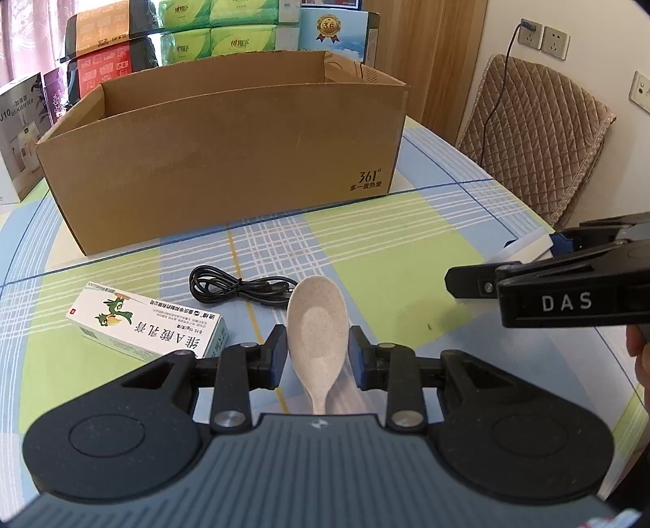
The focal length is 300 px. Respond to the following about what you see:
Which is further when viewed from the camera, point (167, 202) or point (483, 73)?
point (483, 73)

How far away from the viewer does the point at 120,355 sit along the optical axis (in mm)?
177

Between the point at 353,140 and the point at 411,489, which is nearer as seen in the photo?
the point at 411,489

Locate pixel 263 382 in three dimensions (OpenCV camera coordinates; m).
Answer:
(-0.020, 0.045, 0.101)

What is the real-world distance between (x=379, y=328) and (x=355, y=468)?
17.1 cm

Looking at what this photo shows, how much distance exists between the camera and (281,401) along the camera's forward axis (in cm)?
17.0

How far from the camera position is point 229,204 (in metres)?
0.267

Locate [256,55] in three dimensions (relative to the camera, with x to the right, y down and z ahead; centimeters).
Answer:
(-8.5, -27.8, 34.3)

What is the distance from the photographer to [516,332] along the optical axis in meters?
0.209

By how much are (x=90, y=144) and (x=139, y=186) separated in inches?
2.32

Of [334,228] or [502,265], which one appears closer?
[502,265]

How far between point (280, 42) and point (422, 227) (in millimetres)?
370

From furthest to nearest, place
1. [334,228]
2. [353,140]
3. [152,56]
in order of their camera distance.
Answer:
1. [152,56]
2. [334,228]
3. [353,140]

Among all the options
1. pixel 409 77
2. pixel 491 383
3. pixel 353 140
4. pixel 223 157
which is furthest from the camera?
pixel 409 77

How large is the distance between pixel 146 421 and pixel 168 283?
0.198 metres

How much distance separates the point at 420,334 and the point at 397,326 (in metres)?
0.019

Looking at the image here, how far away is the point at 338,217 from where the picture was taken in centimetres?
30.2

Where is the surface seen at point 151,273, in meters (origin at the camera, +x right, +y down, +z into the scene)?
(-0.146, 0.013, 0.236)

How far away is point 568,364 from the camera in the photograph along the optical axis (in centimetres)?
18.3

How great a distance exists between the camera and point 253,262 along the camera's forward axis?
0.254m

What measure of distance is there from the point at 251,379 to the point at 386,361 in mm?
49

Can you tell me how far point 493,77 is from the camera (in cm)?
65.8

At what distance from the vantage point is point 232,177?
24.7cm
